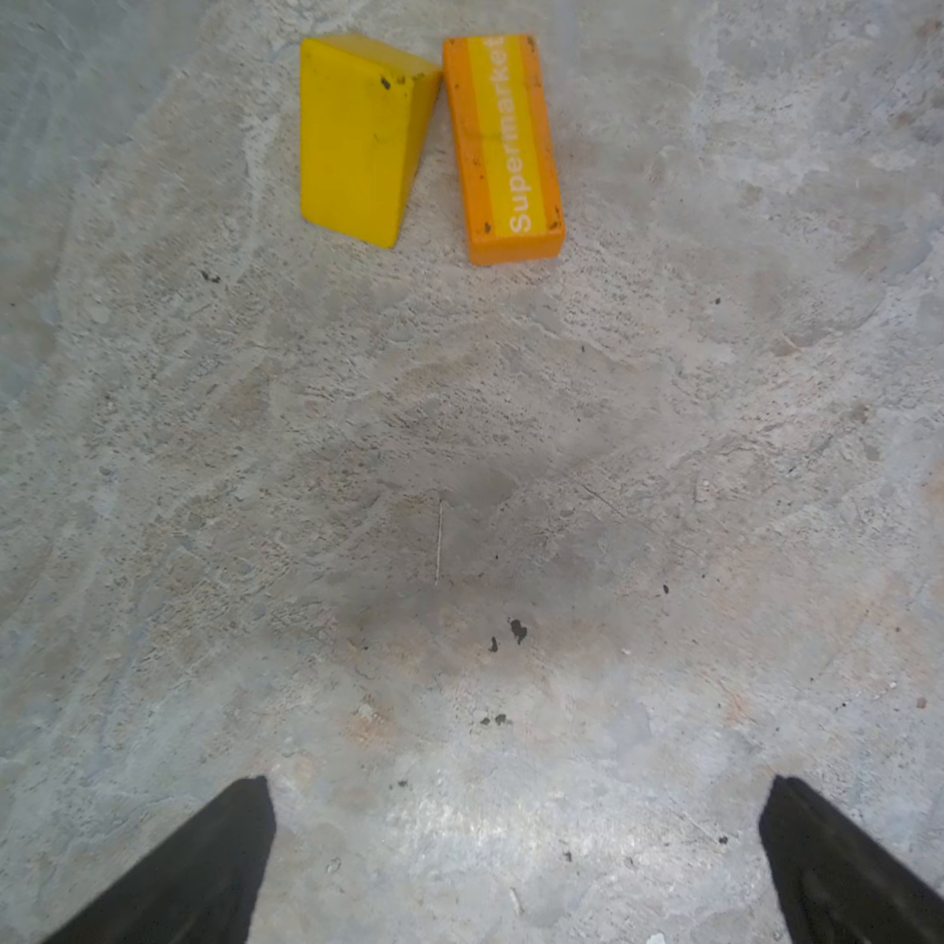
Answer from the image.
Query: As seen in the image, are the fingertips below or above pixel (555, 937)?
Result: above
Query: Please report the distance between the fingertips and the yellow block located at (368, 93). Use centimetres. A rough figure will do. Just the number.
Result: 16
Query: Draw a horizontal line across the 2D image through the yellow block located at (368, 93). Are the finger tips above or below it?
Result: below
